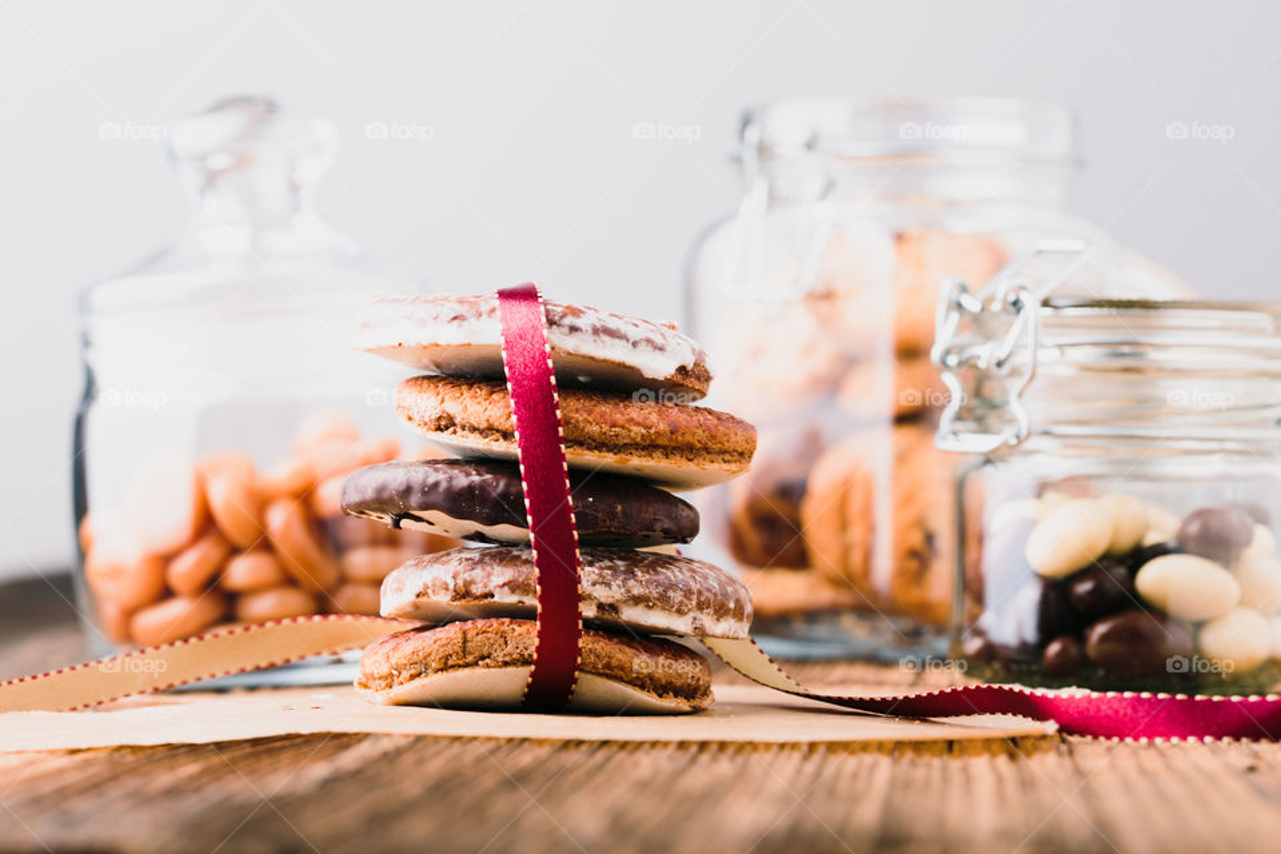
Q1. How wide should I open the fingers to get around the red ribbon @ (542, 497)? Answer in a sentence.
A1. In reality, the red ribbon @ (542, 497) is 0.9 cm wide.

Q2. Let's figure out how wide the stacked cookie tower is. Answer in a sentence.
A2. The estimated width of the stacked cookie tower is 8.5 cm.

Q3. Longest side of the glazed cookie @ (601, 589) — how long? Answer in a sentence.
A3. In the real world, the longest dimension of the glazed cookie @ (601, 589) is about 7.8 cm.

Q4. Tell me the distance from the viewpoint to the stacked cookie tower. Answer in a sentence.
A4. In camera coordinates, the stacked cookie tower has a depth of 45.0 cm.

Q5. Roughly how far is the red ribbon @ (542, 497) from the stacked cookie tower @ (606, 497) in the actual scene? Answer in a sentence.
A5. Measured in 3D, the distance from the red ribbon @ (542, 497) to the stacked cookie tower @ (606, 497) is 2.2 cm.

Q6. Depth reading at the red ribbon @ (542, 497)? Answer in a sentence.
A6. Seen from the camera, the red ribbon @ (542, 497) lies at a depth of 43.2 cm.

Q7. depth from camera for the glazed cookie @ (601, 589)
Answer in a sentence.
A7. In this image, the depth of the glazed cookie @ (601, 589) is roughly 44.2 cm.

